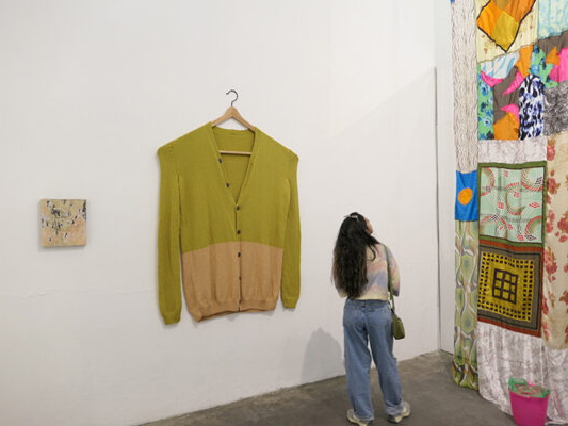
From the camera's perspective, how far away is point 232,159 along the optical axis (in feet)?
9.61

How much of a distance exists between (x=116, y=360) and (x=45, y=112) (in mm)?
1487

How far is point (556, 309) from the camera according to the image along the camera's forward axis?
2.53 metres

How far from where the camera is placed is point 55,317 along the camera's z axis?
2.42m

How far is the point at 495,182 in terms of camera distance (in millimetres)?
2900

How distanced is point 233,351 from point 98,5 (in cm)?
232

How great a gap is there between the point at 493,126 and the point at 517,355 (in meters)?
1.55

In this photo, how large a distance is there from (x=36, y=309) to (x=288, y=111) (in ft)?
6.68

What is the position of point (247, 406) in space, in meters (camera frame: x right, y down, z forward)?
(-0.24, 1.29, 2.84)

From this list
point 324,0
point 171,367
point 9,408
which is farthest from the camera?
point 324,0

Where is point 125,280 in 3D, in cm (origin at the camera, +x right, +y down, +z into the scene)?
(-96, 41, 261)

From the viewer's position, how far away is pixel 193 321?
2795 mm

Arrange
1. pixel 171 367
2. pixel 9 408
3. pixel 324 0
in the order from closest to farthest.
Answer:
pixel 9 408 → pixel 171 367 → pixel 324 0

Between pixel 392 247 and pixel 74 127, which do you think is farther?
pixel 392 247

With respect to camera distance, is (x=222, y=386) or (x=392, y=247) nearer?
(x=222, y=386)

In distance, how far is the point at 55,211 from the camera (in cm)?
240

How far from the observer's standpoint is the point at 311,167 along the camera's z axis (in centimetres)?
323

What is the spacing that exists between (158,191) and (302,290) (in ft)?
4.15

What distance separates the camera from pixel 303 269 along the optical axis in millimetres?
3194

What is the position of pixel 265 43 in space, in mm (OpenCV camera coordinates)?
(-128, -1213, 3041)

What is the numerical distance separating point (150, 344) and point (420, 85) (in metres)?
3.02

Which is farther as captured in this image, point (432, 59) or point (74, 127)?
point (432, 59)

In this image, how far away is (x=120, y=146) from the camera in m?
2.59
